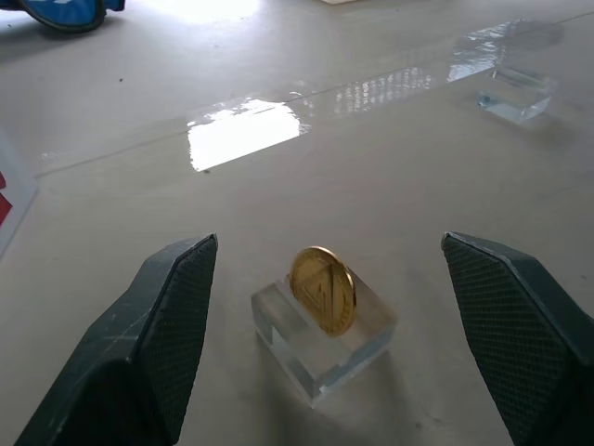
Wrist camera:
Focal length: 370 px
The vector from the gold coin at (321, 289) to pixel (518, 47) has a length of 0.331 m.
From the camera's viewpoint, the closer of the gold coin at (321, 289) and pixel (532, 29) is the gold coin at (321, 289).
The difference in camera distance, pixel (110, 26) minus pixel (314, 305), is 0.246 m.
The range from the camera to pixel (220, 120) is 0.231 m.
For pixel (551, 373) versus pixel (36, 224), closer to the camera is pixel (551, 373).
